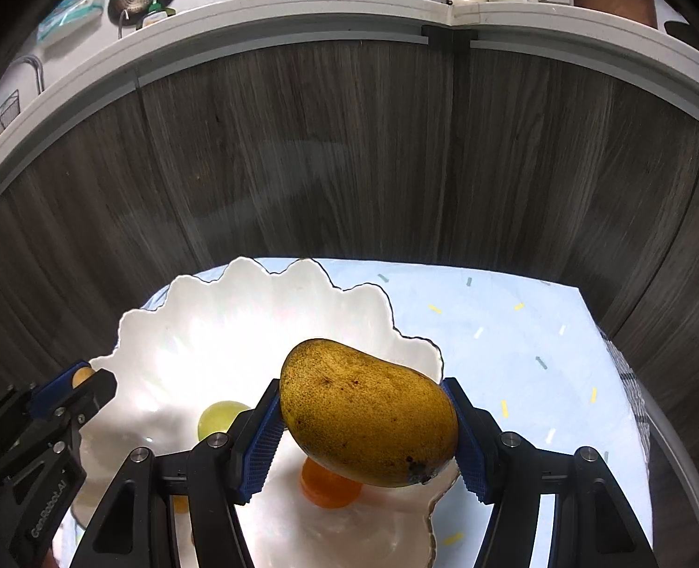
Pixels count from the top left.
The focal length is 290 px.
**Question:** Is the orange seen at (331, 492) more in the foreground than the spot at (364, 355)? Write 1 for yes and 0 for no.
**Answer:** 0

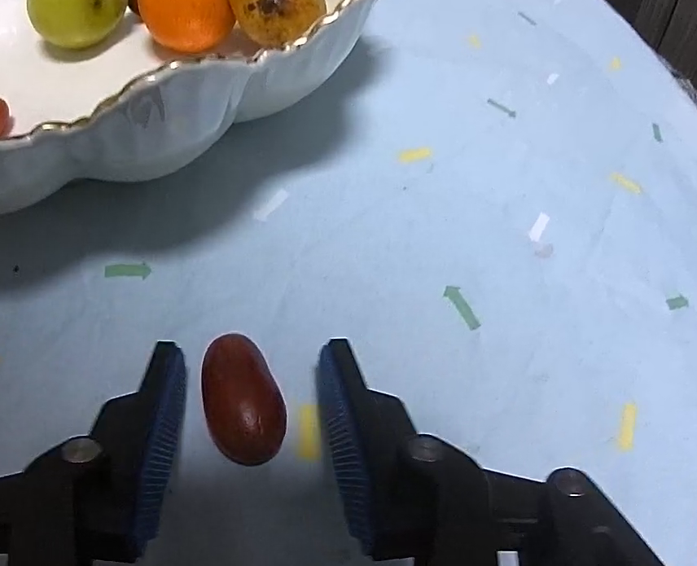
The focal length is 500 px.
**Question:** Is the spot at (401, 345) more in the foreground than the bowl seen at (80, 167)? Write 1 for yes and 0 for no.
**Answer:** 0

